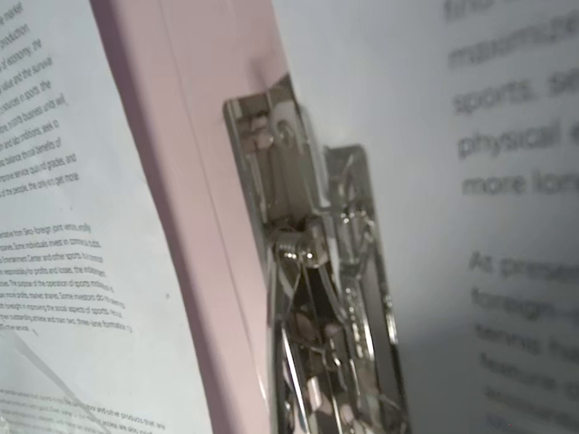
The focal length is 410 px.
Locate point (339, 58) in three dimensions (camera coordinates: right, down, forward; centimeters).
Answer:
(0.8, -2.3, 6.7)

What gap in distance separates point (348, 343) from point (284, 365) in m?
0.018

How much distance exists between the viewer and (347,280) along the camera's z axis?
0.260 feet

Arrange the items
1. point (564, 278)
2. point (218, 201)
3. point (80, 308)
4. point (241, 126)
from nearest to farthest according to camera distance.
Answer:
point (564, 278) → point (241, 126) → point (218, 201) → point (80, 308)

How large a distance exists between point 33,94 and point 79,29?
0.033 m

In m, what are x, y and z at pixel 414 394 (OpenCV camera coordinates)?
(0.024, 0.032, 0.078)

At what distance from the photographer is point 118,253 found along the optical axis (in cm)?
13.2

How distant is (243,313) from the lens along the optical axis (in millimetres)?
112

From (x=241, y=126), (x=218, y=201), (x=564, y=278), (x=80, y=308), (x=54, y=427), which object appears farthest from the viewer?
(x=54, y=427)

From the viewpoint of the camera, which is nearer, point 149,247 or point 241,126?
point 241,126

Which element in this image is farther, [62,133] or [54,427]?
[54,427]

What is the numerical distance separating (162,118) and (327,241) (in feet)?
0.174

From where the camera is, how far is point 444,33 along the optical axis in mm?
56

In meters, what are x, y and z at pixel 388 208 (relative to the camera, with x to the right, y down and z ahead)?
(0.016, -0.001, 0.069)

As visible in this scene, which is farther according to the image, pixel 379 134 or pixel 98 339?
pixel 98 339

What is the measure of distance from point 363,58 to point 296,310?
0.049 metres

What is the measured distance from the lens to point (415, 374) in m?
0.076

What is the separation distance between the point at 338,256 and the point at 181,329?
0.070 m

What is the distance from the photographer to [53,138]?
13.3 cm

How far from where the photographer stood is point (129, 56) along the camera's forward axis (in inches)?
4.14

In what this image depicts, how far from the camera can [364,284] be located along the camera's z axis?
7.7 cm

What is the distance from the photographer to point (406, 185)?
0.065 metres
